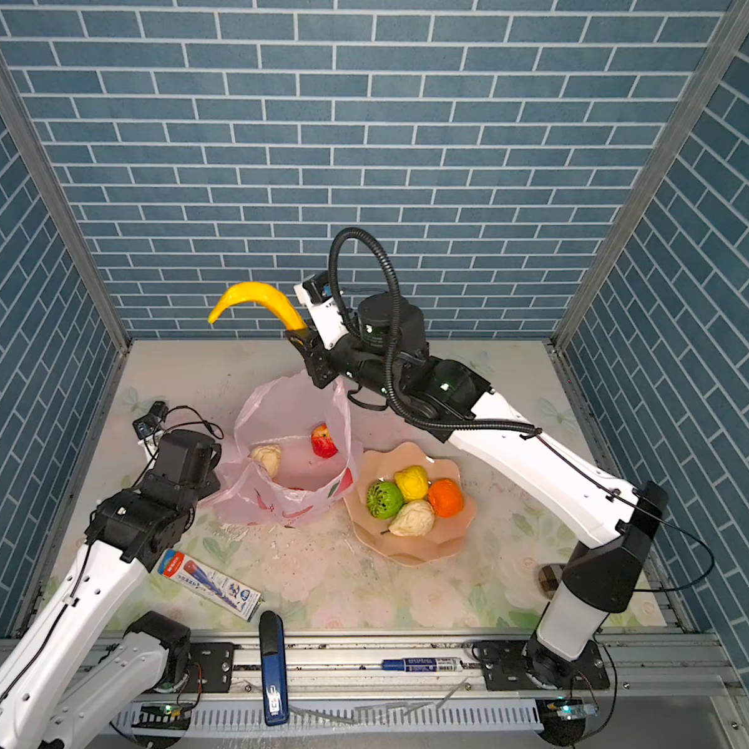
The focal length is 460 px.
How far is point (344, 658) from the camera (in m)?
0.770
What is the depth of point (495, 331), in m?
1.264
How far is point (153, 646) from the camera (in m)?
0.628
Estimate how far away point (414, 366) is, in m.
0.517
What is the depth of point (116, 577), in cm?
46.3
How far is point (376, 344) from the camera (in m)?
0.509
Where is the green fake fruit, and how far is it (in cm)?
(385, 500), 86.9 cm
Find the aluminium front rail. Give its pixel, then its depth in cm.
(414, 666), 74.4 cm
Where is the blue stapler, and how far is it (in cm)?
(274, 675), 71.3 cm
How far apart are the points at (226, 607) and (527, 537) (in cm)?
58.4
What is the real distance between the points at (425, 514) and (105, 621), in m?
0.568
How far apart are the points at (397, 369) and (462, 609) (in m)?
0.553
